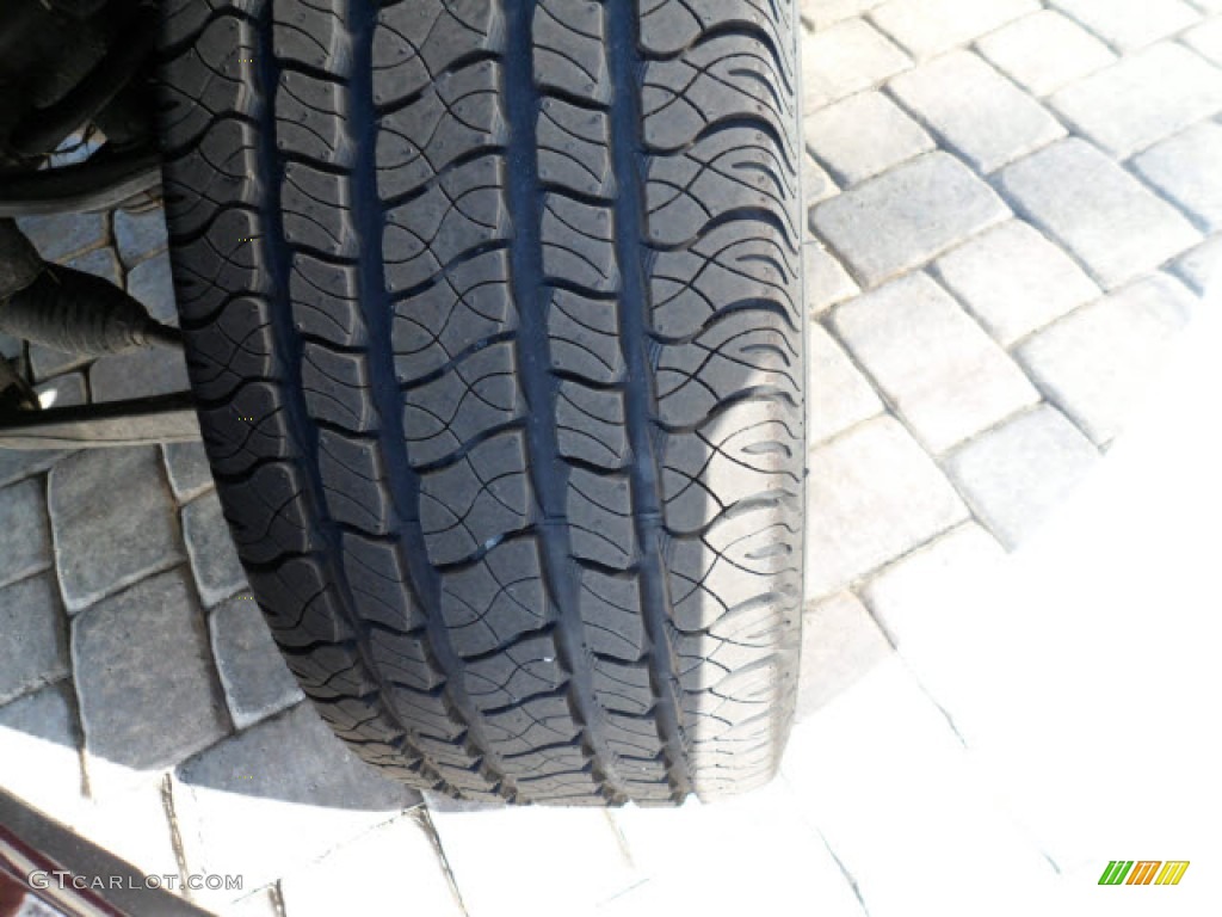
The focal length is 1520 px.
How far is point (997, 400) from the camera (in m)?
0.895
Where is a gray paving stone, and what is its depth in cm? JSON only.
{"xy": [278, 798], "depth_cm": 80.3}
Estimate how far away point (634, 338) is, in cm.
55.7
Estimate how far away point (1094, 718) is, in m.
0.770
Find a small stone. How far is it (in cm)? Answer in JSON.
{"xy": [146, 678], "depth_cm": 86.1}
